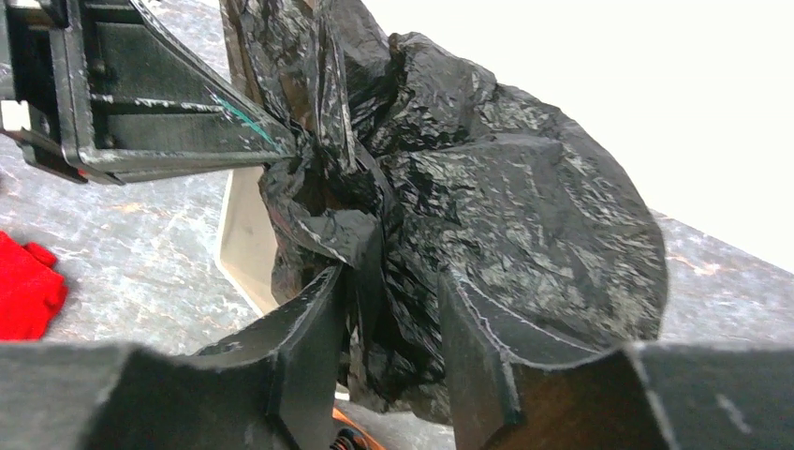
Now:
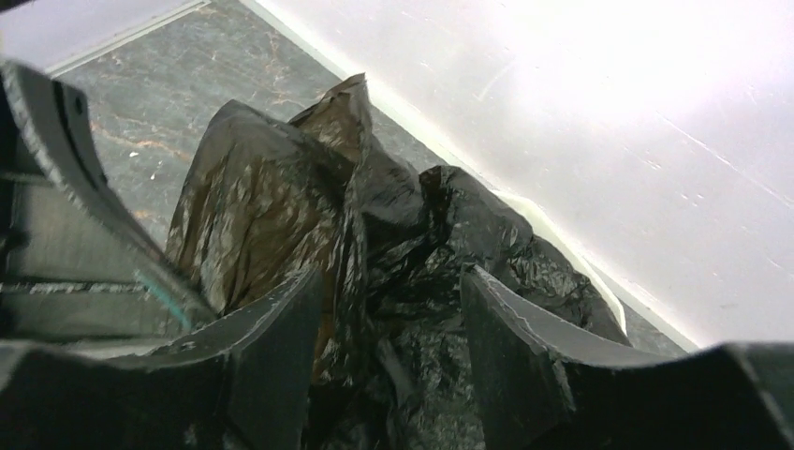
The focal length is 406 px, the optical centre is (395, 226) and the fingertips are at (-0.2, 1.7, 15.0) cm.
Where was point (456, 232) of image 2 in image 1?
[413, 73]
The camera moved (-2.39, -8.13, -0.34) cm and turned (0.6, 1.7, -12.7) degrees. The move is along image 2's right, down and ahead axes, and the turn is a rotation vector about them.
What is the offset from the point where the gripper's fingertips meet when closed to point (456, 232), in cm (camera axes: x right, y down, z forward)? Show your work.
In image 1: (413, 73)
Lens distortion: small
Corrected for the turn = (413, 73) rotated by (-0.6, -1.7, 12.7) degrees = (434, 84)
Shift in y = 84 − 232 = -148 px
Pixels from centre = 84 − 226 = -142 px
Depth = (focal length × move down − pixels from centre × move ahead) / shift = (406 × (-8.13) − (-142) × (-0.34)) / (-148) = (-3300.78 − 48.28) / (-148) = -3349.06 / (-148) = 22.6 cm
Right of the camera = (x − centre x) × depth / focal length = (456 − 395) × 22.6 / 406 = 3.4 cm
Down from the camera = (y − centre y) × depth / focal length = (232 − 226) × 22.6 / 406 = 0.3 cm
Offset = (right, down, depth) − fingertips = (3.4, 0.3, 22.6) − (-0.2, 1.7, 15.0) = (3.6, -1.4, 7.6) cm
If I closed now, would that point be between the fingertips? no
